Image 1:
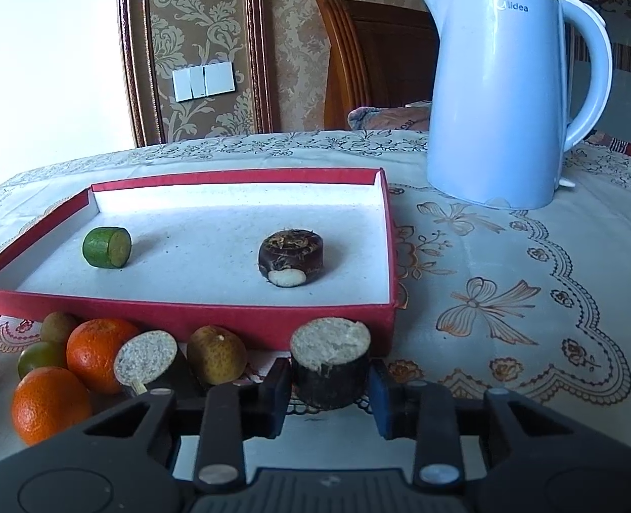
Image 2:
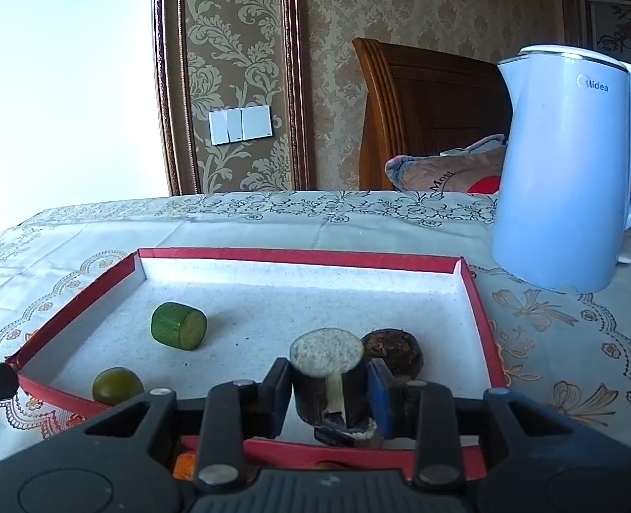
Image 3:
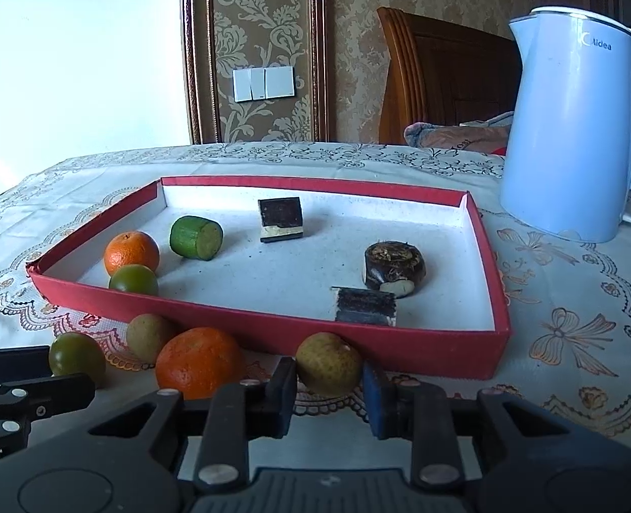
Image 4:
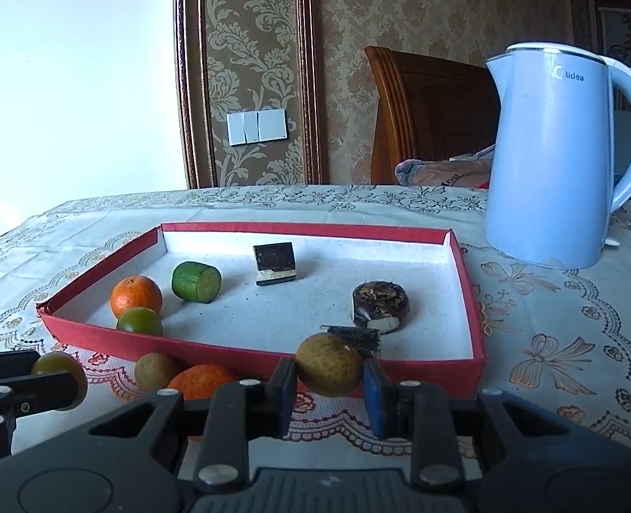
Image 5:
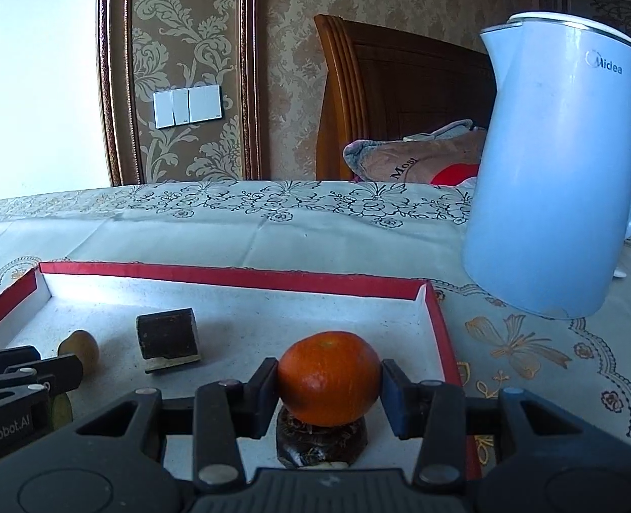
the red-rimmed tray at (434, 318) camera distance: 21.6 cm.
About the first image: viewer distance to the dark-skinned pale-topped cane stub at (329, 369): 12.9 cm.
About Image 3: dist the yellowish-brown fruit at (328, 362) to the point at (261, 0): 103.8 cm.
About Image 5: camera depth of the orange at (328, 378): 12.2 cm.
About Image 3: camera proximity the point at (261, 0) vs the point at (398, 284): The point at (398, 284).
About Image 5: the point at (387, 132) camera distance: 117.5 cm.
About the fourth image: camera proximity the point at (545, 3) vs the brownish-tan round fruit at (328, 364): The brownish-tan round fruit at (328, 364).
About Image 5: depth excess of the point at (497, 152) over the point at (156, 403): 18.6 cm.
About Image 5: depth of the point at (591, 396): 17.8 cm.
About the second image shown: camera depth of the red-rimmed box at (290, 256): 33.3 cm.
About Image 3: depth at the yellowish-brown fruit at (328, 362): 13.9 cm.
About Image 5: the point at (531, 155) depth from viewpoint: 23.9 cm.
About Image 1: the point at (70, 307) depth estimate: 19.2 cm.
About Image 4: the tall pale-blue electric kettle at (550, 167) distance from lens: 31.8 cm.
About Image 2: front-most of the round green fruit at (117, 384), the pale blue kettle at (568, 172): The round green fruit.
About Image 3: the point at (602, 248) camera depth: 29.7 cm.
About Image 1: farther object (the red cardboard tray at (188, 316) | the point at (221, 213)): The point at (221, 213).
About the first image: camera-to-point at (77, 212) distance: 34.7 cm.
